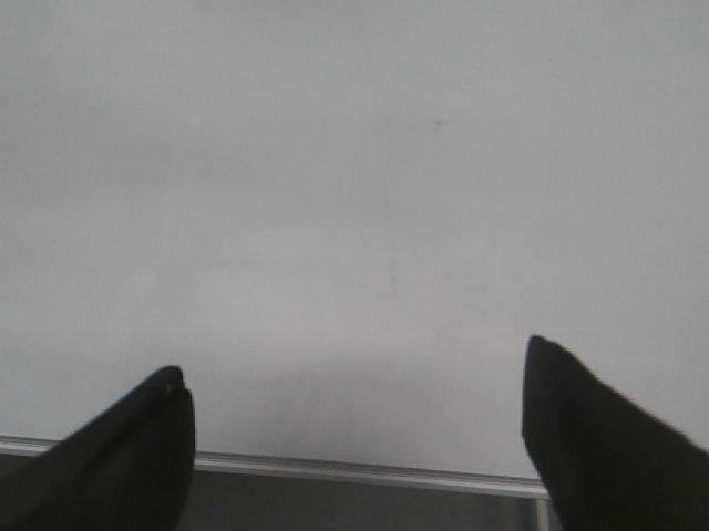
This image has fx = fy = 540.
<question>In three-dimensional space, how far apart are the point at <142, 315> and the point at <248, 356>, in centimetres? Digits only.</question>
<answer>6.4</answer>
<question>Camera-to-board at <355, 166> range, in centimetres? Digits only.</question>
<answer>28.2</answer>
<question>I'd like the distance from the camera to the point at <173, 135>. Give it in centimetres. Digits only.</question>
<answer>28.1</answer>
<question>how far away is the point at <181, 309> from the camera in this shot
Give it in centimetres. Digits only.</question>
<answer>30.3</answer>
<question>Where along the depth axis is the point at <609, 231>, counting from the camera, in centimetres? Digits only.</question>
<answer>28.6</answer>
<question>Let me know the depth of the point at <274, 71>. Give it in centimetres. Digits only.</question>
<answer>26.4</answer>
